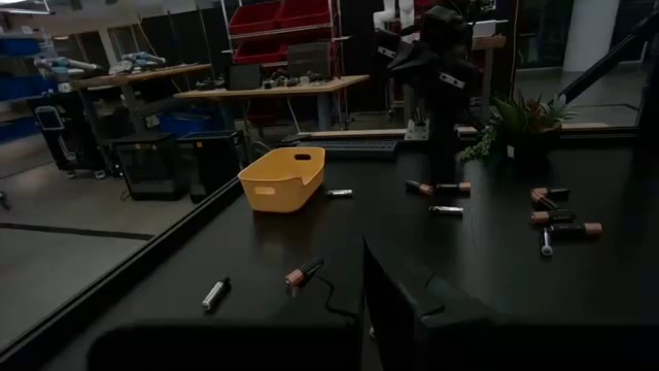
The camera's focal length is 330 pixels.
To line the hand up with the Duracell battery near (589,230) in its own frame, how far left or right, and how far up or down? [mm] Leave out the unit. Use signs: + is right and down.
[279, 116]
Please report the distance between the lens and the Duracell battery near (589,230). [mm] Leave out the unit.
371
